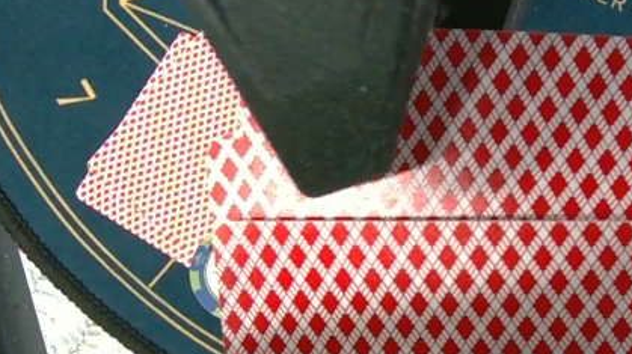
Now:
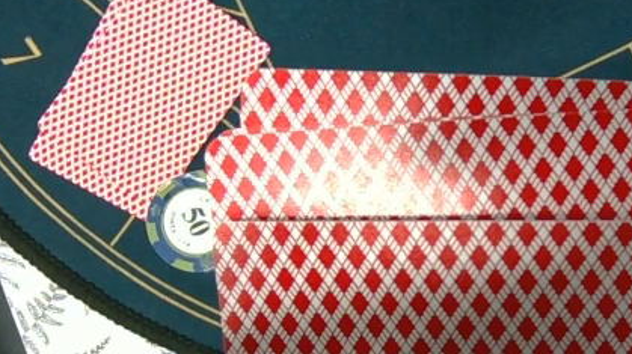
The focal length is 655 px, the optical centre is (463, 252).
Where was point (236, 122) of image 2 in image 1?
hidden
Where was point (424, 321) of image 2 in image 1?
moved
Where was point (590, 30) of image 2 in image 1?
hidden
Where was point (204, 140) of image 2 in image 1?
hidden
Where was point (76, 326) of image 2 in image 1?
out of view
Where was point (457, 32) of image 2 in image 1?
hidden
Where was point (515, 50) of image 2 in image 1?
hidden
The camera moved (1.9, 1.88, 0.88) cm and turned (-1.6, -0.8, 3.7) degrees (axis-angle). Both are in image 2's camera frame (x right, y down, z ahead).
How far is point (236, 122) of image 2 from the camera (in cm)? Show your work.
Same point in image 1: hidden, so can't triangulate
Estimated depth ≈ 28.3 cm
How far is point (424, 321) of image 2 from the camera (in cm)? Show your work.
Same point in image 1: it moved, so can't triangulate
Estimated depth ≈ 8.5 cm
